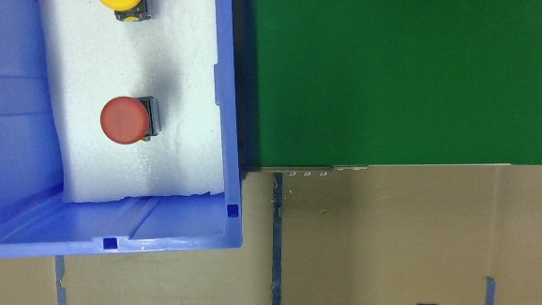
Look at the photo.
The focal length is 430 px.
Q: If you stood in front of the camera looking at it, would the red button located at (124, 116) be on your left?
A: no
Q: If the red button located at (124, 116) were shoved to the left across the picture, would it head toward the edge or the middle?
A: the edge
